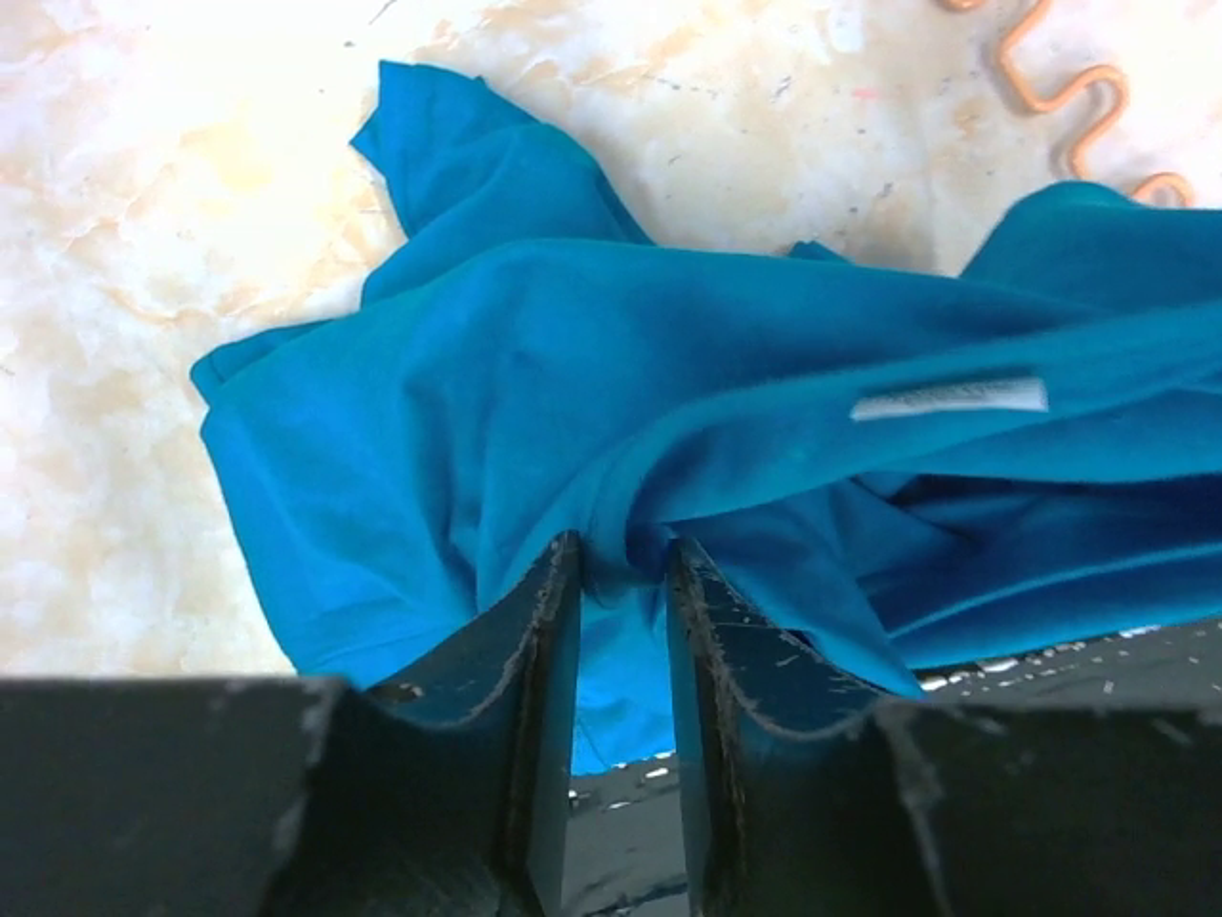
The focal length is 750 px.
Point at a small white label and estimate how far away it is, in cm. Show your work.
Pixel: (1003, 392)
Endpoints: (857, 402), (1046, 394)
Span in pixels = sqrt((1046 - 857)**2 + (402 - 394)**2) = 189 px
Real span ~ 3.2 cm
Distance from the camera = focal length * real span / span in pixels = 750 * 3.2 / 189 = 12.7 cm
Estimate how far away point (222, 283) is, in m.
0.259
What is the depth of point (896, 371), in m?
0.135
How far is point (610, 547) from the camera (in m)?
0.146
